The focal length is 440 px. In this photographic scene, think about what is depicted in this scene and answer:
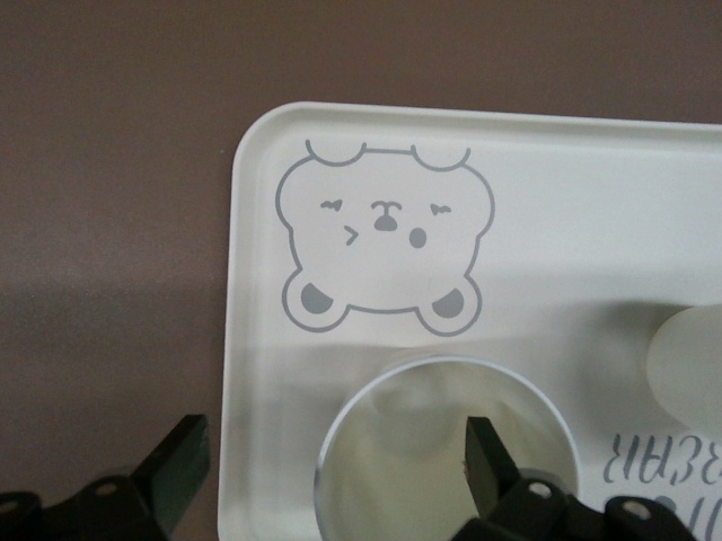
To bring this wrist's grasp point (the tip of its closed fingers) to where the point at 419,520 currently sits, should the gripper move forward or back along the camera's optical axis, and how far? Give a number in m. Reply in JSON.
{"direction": "forward", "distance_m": 0.029}

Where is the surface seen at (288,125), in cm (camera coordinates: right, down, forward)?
(-3.6, -7.0, 20.4)

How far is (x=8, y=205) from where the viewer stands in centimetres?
20.5

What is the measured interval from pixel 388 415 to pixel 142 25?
22.1 cm

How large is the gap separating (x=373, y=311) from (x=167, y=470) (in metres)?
0.111

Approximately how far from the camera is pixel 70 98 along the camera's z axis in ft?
0.680

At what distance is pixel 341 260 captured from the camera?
0.207 meters

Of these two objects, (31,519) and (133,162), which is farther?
(133,162)

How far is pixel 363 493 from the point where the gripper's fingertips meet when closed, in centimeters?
4.5

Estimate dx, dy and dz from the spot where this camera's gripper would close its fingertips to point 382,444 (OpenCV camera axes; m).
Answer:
(0.019, 0.016, 0.038)

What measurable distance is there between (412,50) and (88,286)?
0.633ft

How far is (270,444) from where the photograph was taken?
0.665 feet

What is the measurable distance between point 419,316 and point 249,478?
10.9 centimetres

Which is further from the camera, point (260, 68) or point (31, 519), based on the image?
point (260, 68)

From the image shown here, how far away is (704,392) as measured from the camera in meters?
0.170

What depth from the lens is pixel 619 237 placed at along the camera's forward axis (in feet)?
0.695

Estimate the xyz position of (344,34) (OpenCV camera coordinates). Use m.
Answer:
(-0.010, -0.118, 0.213)

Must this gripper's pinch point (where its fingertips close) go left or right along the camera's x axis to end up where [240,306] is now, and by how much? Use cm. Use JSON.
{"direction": "left", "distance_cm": 4.7}

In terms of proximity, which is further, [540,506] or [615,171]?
[615,171]

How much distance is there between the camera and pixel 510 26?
21.5cm

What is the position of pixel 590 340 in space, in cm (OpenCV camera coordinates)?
(10.9, 3.2, 21.0)

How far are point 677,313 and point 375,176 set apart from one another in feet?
0.521

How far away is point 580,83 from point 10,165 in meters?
0.279

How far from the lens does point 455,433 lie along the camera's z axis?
20.5cm

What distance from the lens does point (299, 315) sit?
205mm
